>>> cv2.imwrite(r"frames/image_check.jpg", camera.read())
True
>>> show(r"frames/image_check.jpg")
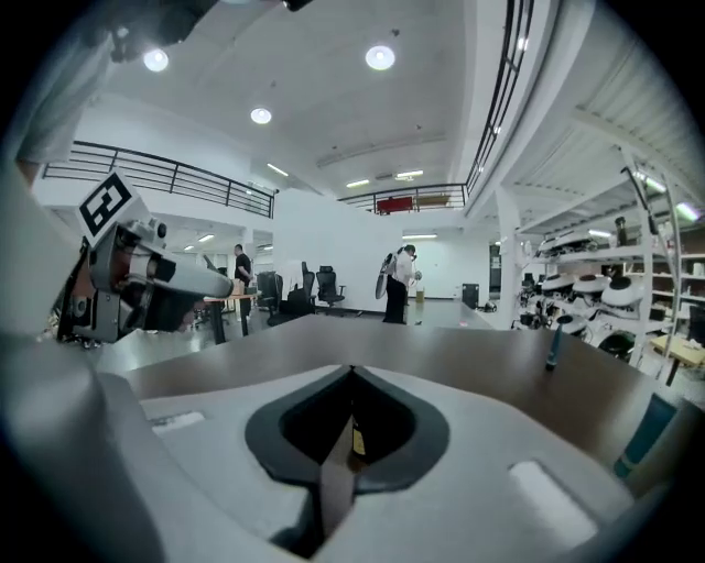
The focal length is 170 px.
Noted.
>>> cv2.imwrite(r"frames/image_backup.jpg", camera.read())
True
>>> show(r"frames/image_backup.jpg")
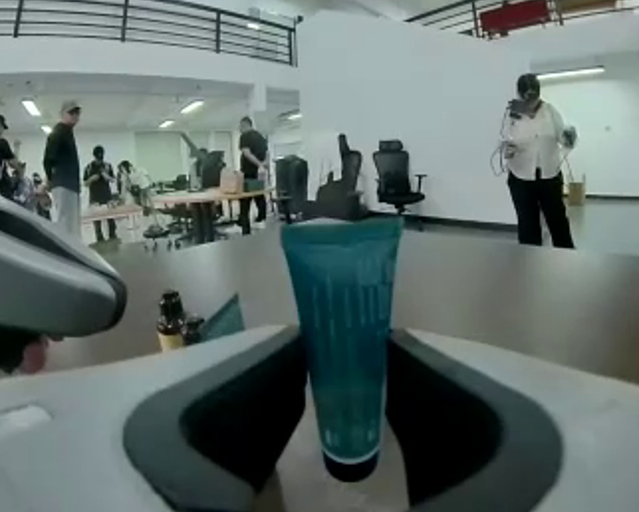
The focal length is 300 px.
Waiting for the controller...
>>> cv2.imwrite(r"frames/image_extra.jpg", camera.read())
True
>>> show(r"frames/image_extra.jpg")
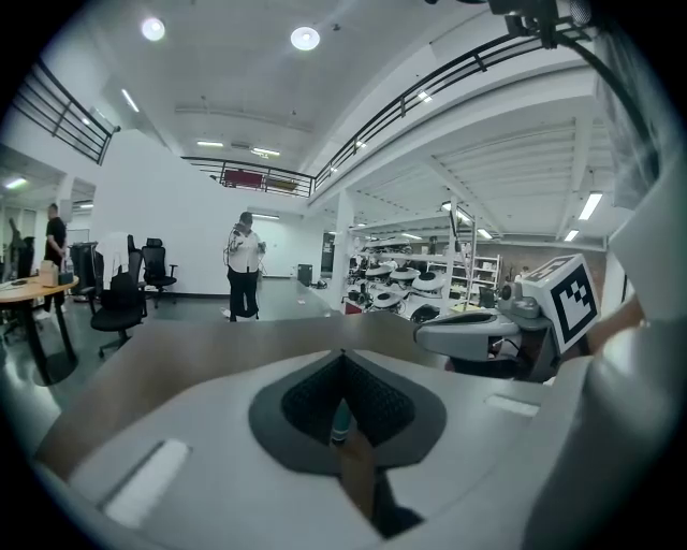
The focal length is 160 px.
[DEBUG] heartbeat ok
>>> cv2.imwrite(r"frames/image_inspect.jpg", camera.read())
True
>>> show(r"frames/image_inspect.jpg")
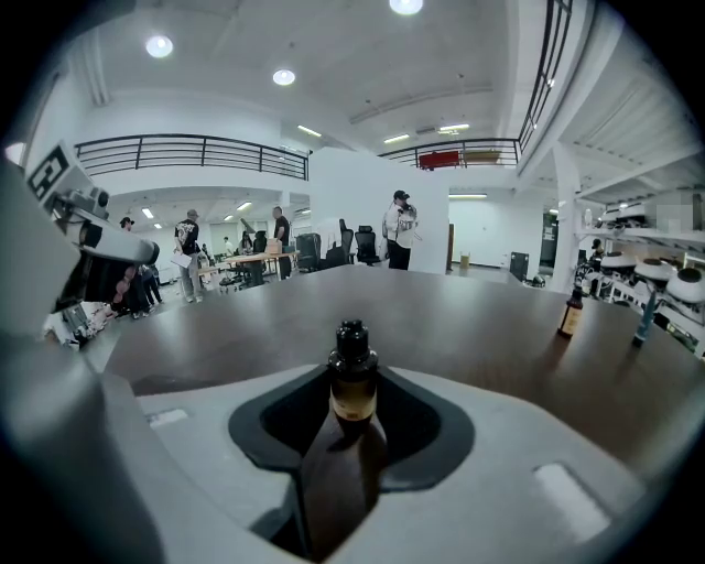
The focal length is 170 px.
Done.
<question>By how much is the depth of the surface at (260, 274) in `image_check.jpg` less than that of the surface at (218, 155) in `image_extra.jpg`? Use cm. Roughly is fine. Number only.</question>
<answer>101</answer>
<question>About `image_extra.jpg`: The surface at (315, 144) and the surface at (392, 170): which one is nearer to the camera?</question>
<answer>surface at (392, 170)</answer>
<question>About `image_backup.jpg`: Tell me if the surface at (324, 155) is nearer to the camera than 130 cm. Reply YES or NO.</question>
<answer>NO</answer>
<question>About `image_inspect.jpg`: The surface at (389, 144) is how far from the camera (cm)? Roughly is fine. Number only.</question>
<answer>632</answer>
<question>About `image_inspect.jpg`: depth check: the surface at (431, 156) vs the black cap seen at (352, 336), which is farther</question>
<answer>surface at (431, 156)</answer>
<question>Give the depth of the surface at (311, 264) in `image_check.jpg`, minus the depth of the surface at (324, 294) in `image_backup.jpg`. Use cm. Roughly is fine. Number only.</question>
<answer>418</answer>
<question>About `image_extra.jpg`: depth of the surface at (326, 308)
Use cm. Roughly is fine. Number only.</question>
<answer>318</answer>
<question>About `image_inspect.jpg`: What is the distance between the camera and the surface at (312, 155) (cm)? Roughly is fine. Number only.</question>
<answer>416</answer>
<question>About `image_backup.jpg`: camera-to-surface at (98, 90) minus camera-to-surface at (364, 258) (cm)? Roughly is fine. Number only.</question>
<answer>368</answer>
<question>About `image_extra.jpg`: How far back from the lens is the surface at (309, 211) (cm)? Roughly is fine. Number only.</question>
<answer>498</answer>
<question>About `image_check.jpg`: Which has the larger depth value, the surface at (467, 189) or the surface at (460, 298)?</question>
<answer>surface at (460, 298)</answer>
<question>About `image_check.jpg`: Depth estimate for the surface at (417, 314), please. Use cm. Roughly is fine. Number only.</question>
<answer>361</answer>
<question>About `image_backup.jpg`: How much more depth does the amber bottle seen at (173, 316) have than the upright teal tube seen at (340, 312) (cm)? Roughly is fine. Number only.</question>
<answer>14</answer>
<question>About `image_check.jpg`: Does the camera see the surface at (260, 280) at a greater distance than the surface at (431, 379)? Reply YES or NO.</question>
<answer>YES</answer>
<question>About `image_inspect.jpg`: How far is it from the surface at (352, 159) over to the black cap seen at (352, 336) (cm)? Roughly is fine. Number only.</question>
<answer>466</answer>
